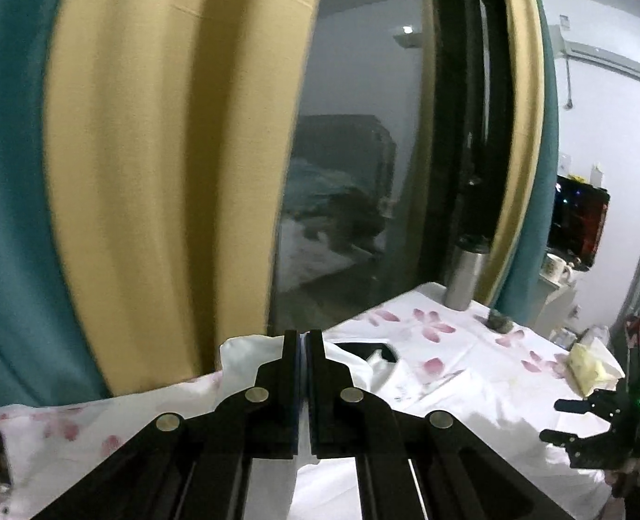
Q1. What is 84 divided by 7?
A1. 84 divided by 7 is 12.

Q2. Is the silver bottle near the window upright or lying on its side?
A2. Upright

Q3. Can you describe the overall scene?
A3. A black gripper reaches over a surface covered in white cloth with a pink floral pattern, with some white fabric bunched up between its jaws. Behind it are yellow and teal curtains around a dark, reflective window. On the right there are a screen, a white mug and part of another black mechanical device.

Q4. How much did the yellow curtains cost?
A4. The photo doesn't show what the curtains cost, so I can't tell.

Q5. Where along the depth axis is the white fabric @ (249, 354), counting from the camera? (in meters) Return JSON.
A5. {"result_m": 0.145}

